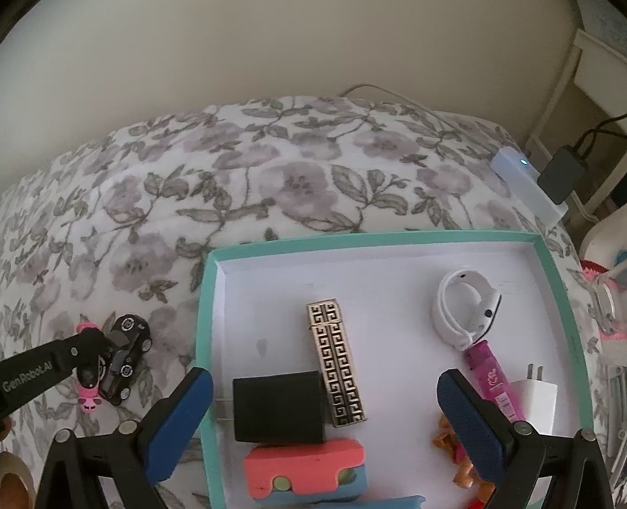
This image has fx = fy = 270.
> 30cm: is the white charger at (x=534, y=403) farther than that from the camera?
No
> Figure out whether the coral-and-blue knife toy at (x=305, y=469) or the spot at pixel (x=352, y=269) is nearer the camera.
coral-and-blue knife toy at (x=305, y=469)
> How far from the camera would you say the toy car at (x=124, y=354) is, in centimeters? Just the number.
15.2
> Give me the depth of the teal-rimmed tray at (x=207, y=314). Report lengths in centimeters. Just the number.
16.3
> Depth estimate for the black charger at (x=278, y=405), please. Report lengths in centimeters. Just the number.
12.8
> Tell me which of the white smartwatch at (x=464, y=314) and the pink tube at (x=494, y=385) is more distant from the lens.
white smartwatch
